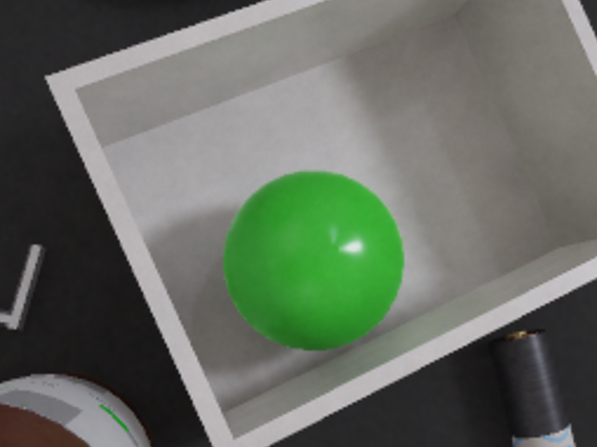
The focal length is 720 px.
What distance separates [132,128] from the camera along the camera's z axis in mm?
242

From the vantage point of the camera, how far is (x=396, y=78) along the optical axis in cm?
27.1

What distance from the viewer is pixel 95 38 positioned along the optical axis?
10.12 inches

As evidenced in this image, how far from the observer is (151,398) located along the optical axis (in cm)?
24.1

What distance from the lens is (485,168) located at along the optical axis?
27.2 cm

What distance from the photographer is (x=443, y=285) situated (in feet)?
0.858

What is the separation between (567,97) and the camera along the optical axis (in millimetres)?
233

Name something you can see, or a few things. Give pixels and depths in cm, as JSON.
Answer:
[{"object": "ball", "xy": [313, 259], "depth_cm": 19.7}, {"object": "bin", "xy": [400, 109], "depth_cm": 26.9}, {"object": "battery", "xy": [541, 434], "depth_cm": 24.1}]

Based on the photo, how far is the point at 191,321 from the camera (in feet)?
0.802
